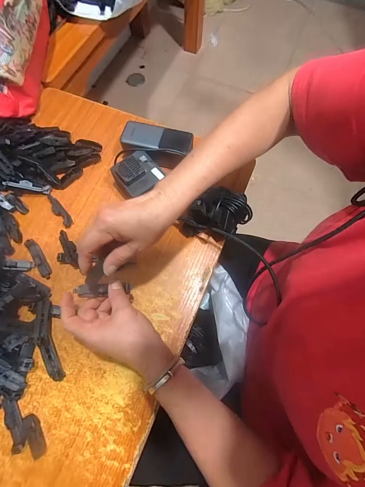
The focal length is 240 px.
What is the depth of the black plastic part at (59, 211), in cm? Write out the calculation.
Endpoints: (47, 196), (71, 225)
Real size ≈ 7.0 cm
Size in pixels = √((71 − 47)² + (225 − 196)²) = 38 px
Depth = focal length × real size / size in pixels = 240 × 7.0 / 38 = 44.2 cm
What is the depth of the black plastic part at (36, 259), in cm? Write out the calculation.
Endpoints: (29, 239), (48, 279)
Real size ≈ 7.5 cm
Size in pixels = √((48 − 29)² + (279 − 239)²) = 44 px
Depth = focal length × real size / size in pixels = 240 × 7.5 / 44 = 40.9 cm
